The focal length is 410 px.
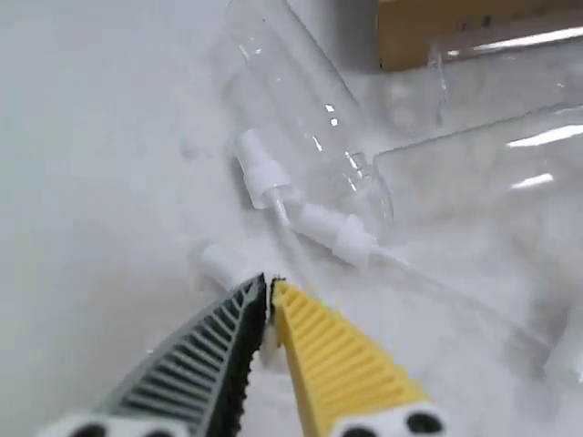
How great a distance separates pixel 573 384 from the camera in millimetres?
169

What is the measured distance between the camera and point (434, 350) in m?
0.186

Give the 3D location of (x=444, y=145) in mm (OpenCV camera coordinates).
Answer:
(74, -37, 203)

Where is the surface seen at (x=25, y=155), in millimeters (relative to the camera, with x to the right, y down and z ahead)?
(-189, -46, 291)

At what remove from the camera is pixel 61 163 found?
10.97 inches

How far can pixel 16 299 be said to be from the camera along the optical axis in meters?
0.264

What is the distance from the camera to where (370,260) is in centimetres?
20.2

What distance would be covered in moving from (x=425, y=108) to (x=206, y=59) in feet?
0.463

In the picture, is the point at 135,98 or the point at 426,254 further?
the point at 135,98

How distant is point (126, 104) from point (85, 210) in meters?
0.075

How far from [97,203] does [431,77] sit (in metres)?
0.212

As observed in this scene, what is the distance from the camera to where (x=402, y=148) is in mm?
209

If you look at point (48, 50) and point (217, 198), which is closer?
point (217, 198)

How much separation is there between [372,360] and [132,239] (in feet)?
0.636

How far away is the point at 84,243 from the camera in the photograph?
25.9 centimetres

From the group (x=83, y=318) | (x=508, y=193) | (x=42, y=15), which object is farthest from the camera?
(x=42, y=15)

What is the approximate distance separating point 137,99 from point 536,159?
235 mm

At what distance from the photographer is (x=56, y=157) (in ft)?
0.922

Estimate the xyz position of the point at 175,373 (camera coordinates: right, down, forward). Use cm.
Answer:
(-2.5, 3.3, 8.8)

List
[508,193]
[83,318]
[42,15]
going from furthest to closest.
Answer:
[42,15] > [83,318] > [508,193]

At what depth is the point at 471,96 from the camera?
20.4cm

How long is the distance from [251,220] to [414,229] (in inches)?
3.40
